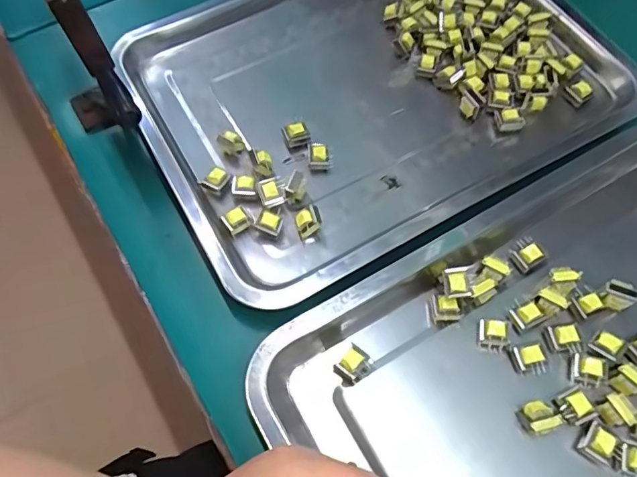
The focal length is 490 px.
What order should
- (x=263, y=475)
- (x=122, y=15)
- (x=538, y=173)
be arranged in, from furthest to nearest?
(x=122, y=15) > (x=538, y=173) > (x=263, y=475)

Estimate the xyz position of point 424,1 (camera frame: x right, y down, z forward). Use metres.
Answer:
(0.099, -0.221, 0.457)

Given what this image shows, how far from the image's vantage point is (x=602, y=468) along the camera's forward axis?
0.299 m

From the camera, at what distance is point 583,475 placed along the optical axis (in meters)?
0.295

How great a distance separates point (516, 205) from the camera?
36.5 cm

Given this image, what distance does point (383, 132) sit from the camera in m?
0.426

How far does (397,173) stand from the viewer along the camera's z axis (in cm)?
39.9

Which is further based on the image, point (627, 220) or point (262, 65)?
point (262, 65)

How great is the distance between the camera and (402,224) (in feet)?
1.174

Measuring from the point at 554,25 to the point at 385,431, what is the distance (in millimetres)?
386

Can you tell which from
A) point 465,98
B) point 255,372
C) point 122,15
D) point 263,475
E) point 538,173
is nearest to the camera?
point 263,475

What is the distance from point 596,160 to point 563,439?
20.8cm

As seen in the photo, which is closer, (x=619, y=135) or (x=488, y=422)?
(x=488, y=422)

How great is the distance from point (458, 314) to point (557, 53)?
258 millimetres

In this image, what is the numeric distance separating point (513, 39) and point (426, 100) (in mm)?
96

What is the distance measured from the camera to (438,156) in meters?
0.413

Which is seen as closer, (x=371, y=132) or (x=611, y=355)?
(x=611, y=355)

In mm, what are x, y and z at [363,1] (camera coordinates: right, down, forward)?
(44, -233, 483)

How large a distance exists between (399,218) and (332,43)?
0.203 meters

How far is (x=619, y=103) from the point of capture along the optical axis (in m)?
0.412

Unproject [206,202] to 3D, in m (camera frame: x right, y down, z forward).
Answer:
(-0.087, -0.028, 0.385)

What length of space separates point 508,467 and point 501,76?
305 mm

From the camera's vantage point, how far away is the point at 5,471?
28.0 centimetres
